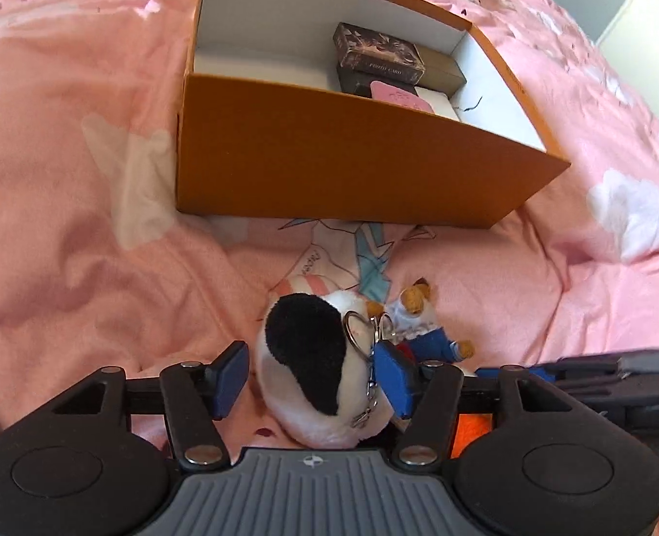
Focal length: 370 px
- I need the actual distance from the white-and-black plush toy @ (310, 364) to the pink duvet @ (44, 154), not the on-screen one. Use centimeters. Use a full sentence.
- Between the white-and-black plush toy @ (310, 364) and the pink duvet @ (44, 154), the distance is 16.7 cm.
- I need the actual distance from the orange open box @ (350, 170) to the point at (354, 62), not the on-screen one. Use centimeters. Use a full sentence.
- Between the orange open box @ (350, 170) and the point at (354, 62), the distance is 16.3 cm.
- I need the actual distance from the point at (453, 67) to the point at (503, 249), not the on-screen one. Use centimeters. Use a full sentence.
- Between the point at (453, 67) and the point at (503, 249), the distance is 21.0 cm.
